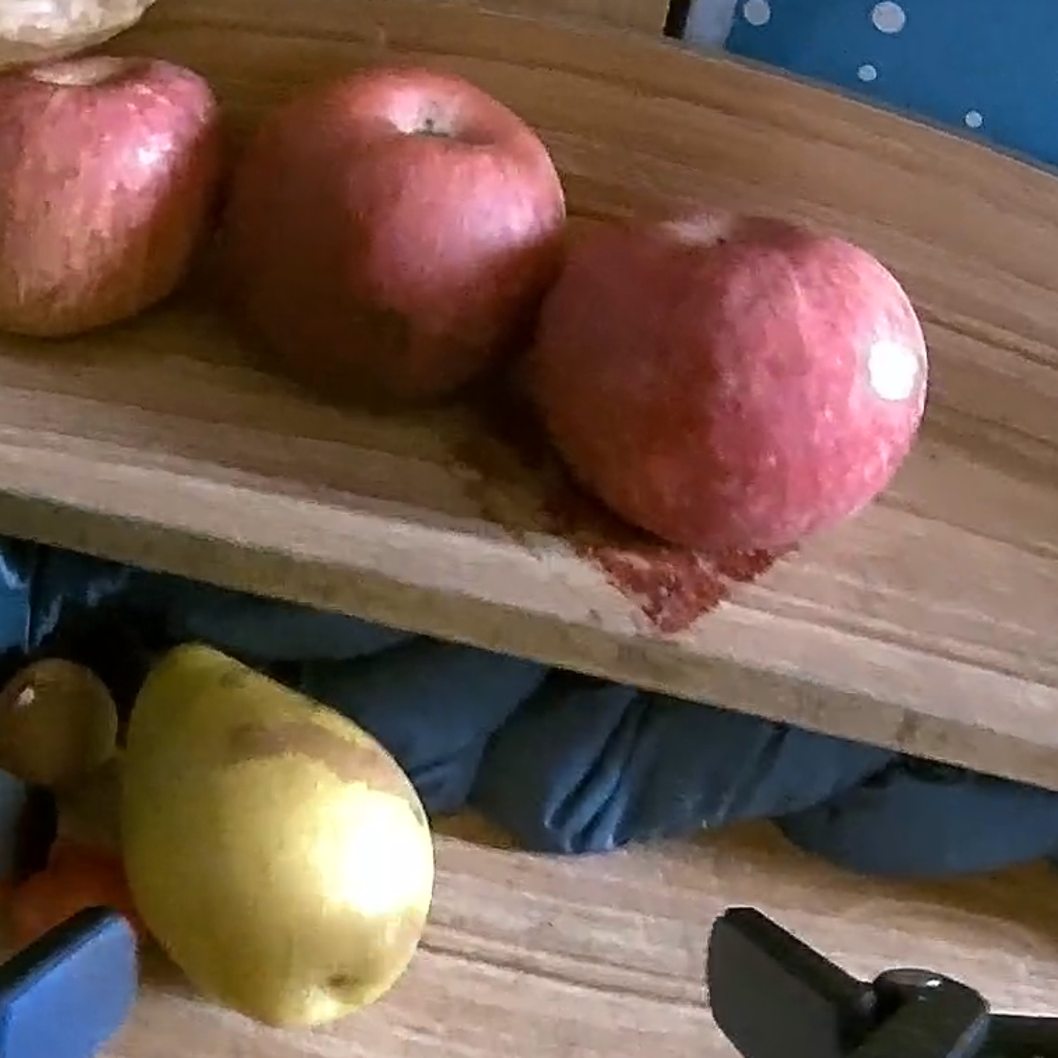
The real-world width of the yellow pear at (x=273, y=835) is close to 0.06 m.
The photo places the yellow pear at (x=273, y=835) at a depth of 0.16 m.
